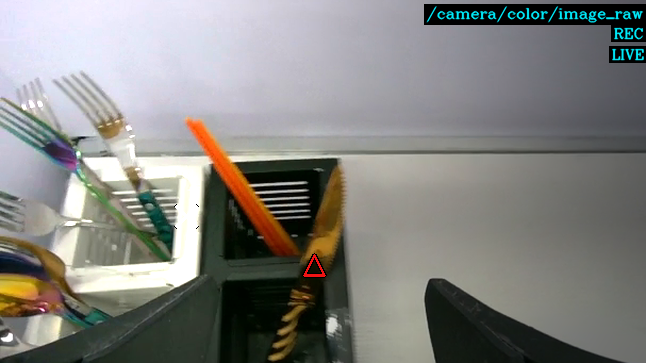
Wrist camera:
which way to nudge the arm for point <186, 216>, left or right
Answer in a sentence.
To center on point <186, 216>, the arm must translate left.
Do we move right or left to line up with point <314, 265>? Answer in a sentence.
The lateral correction needed for point <314, 265> is to the left.
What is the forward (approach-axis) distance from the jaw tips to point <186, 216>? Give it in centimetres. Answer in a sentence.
Only counting the approach direction, point <186, 216> is forward of the fingertip plane by 13.2 centimetres.
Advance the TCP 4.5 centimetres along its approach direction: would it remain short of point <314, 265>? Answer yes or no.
yes
